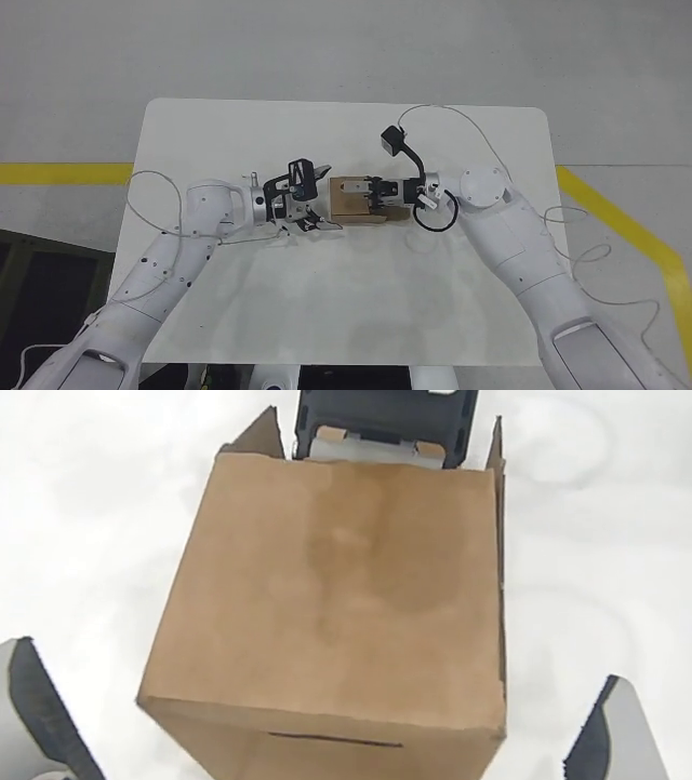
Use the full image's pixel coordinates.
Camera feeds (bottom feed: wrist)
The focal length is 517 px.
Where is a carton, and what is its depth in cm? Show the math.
Position in the image: (338, 595)
Opposite edges: (167, 597), (504, 626)
Span in pixels = sqrt((504 - 167)**2 + (626 - 597)**2) = 338 px
Real span ~ 7.8 cm
Distance = focal length * real span / span in pixels = 517 * 7.8 / 338 = 11.9 cm
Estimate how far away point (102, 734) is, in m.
0.195
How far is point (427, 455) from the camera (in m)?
0.147
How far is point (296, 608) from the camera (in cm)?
11.8
